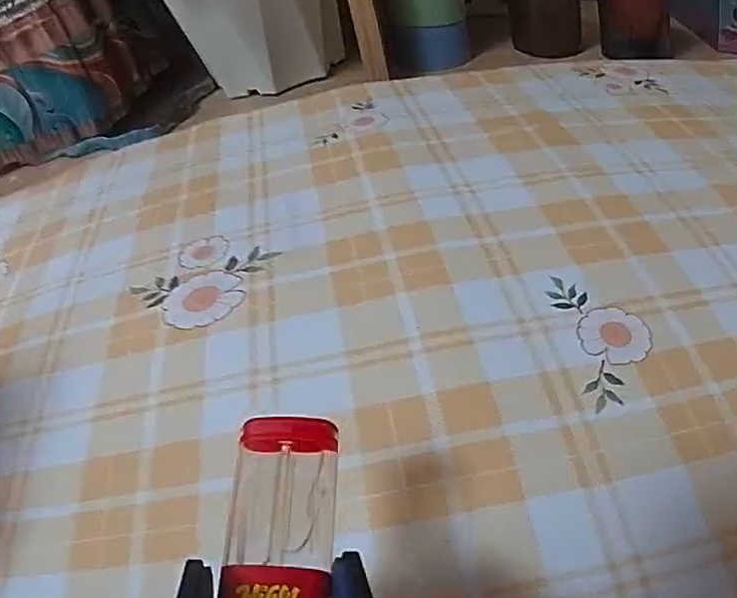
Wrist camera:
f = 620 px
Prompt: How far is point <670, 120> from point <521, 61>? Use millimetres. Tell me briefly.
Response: Measured point to point, point <670, 120> and point <521, 61> are 197 millimetres apart.

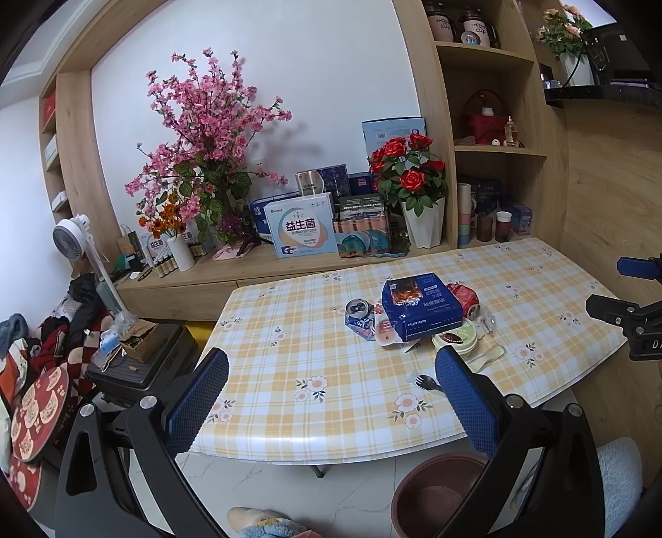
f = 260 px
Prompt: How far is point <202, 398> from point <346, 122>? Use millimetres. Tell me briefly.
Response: Measured point to point, point <202, 398> and point <346, 122> are 1201 millimetres apart.

